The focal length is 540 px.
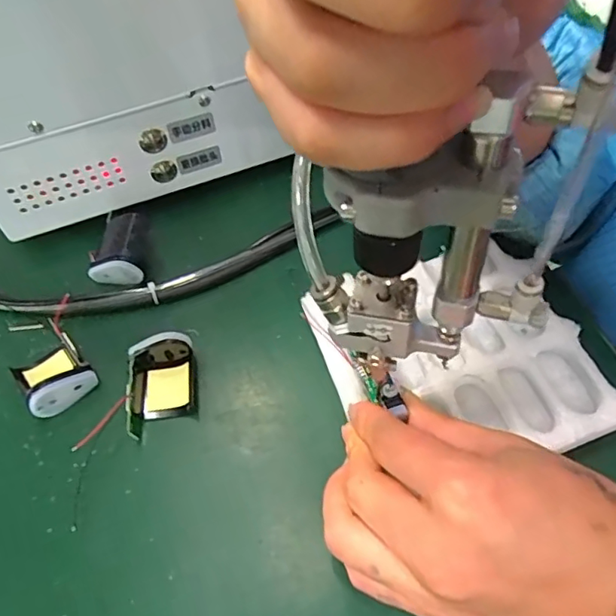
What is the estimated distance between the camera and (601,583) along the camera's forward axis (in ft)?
0.579

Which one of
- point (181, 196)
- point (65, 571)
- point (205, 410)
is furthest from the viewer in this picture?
point (181, 196)

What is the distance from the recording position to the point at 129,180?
35.6cm

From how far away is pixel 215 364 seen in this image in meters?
0.314

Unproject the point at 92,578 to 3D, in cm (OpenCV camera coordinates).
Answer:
(-10.0, 12.5, 24.7)

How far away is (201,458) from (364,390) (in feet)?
0.305

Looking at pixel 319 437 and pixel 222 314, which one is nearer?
pixel 319 437

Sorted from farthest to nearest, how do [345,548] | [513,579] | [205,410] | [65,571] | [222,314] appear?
[222,314]
[205,410]
[65,571]
[345,548]
[513,579]

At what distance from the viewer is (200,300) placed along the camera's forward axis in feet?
1.116

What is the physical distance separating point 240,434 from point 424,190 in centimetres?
18.9

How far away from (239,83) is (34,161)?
0.435 feet

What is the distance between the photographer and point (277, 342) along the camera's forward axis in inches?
12.71

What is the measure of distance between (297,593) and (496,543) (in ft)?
0.344

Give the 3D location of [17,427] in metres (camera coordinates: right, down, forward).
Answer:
(-0.159, 0.065, 0.293)

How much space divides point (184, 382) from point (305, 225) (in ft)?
0.465

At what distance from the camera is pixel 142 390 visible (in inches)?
11.84

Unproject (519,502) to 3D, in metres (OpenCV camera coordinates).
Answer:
(0.071, 0.065, 0.179)

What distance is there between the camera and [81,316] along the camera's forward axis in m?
0.337

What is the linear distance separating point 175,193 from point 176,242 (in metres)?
0.037

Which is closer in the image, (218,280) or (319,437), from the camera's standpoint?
(319,437)

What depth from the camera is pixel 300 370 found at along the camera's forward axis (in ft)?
1.019

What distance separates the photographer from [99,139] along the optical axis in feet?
1.070

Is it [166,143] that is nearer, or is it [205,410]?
[205,410]
